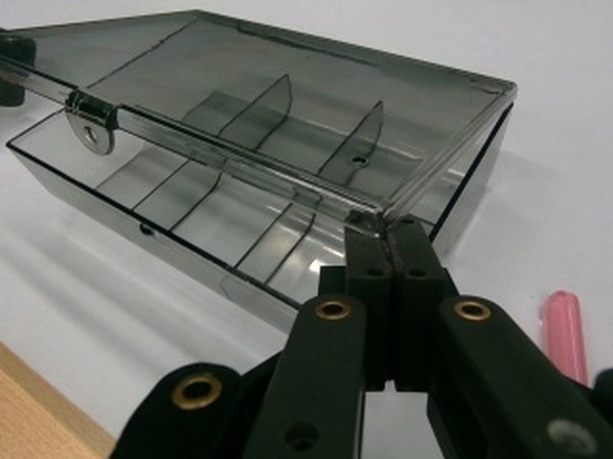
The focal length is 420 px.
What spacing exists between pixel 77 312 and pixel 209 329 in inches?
2.38

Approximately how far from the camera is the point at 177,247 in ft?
0.488

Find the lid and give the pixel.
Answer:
(255,106)

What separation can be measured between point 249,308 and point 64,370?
7.8 centimetres

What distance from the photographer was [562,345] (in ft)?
0.452

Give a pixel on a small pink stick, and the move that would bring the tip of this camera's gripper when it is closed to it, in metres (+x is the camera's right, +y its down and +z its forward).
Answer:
(567,335), offset (0.073, 0.031, 0.027)

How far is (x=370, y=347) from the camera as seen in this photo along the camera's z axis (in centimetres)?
7.9

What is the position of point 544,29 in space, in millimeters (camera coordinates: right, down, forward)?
(166, -140, 274)

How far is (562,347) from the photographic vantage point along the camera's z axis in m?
0.137

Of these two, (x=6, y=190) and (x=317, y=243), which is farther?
(x=6, y=190)

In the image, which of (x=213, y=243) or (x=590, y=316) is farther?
(x=213, y=243)

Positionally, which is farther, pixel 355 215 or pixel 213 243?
pixel 213 243

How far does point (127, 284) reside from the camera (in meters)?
0.191

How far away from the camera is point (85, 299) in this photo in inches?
7.45

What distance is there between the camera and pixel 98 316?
0.183 m

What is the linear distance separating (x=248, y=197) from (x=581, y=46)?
0.238 m

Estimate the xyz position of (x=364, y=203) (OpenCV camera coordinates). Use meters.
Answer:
(0.014, -0.006, 0.097)

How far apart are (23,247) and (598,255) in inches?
10.37

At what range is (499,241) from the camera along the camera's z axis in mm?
176
